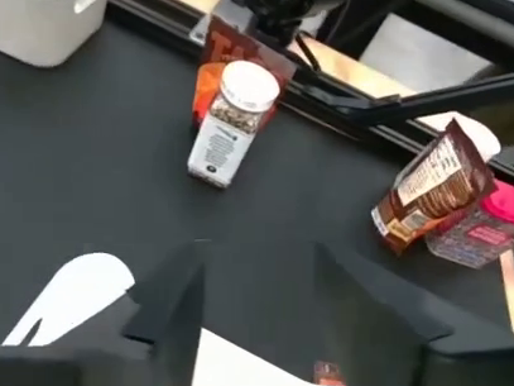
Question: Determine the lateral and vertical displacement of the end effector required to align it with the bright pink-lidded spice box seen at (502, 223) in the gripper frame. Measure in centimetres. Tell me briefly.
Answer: You'd move 23.9 centimeters right and 9.3 centimeters down.

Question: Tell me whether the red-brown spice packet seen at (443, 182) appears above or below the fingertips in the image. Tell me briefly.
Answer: In the image, the red-brown spice packet seen at (443, 182) is above the fingertips.

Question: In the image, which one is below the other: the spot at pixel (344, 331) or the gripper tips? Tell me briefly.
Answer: The spot at pixel (344, 331) appears below the gripper tips in the image.

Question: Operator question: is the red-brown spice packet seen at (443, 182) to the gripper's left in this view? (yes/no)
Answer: No.

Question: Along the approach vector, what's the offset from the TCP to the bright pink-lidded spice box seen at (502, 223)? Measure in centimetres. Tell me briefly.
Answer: 23.0 centimeters from the fingertips.

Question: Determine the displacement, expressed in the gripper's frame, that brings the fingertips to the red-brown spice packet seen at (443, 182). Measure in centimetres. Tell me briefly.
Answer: It's 18.1 centimeters right, 5.6 centimeters down and 23.2 centimeters forward.

